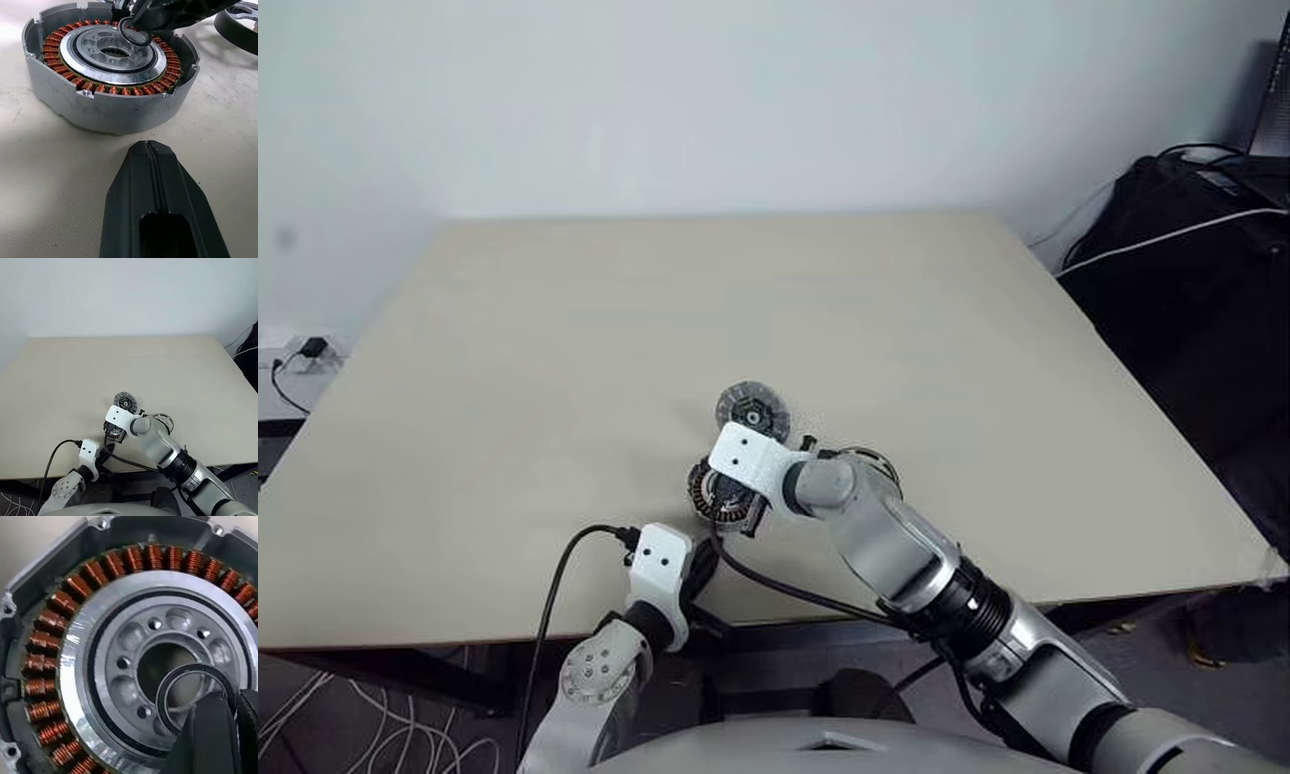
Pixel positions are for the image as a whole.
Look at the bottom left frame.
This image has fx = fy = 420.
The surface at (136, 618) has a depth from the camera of 0.110 m.
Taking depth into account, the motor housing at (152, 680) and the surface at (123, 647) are 0.011 m apart.
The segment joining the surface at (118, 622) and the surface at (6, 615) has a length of 0.027 m.
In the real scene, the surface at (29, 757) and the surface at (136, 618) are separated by 0.044 m, point to point.
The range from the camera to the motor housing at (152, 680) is 0.109 m.
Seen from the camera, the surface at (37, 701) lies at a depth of 0.107 m.
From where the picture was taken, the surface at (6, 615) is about 0.108 m away.
